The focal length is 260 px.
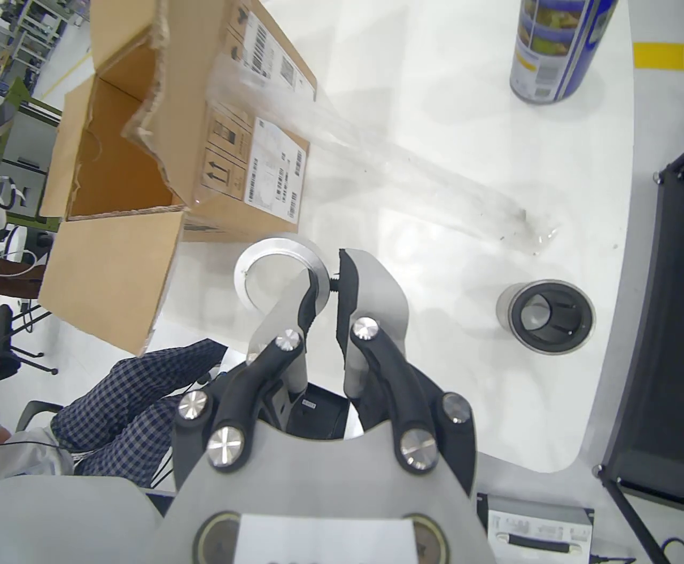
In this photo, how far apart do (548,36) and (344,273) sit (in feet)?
0.76

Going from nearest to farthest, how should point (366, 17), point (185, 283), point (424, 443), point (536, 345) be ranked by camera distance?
point (424, 443), point (536, 345), point (366, 17), point (185, 283)

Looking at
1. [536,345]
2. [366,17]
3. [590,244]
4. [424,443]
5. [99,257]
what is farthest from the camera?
[366,17]

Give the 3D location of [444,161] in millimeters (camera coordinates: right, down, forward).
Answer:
(122, -119, 264)

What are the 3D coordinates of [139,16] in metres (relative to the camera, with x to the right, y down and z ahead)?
(-0.223, -0.301, 0.265)

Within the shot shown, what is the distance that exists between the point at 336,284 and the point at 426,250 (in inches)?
6.77

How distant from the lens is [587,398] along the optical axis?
19.6cm

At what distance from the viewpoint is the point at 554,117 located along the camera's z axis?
0.713ft

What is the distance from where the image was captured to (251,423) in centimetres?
6.3

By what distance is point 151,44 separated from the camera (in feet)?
0.94

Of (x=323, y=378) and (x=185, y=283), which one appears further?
(x=185, y=283)

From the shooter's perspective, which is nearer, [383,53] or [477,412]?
[477,412]

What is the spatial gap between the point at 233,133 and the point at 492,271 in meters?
0.28

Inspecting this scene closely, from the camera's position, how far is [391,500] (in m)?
0.05

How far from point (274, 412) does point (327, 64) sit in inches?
16.95

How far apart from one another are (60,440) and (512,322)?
3.693 ft

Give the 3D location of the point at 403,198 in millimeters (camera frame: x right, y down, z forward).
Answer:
(82, -84, 284)

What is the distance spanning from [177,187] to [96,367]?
223.8 centimetres

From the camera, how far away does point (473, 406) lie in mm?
238

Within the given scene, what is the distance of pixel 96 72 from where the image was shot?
13.38 inches

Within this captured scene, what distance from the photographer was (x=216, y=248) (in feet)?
1.39

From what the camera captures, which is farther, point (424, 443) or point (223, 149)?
point (223, 149)

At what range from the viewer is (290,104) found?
303 millimetres
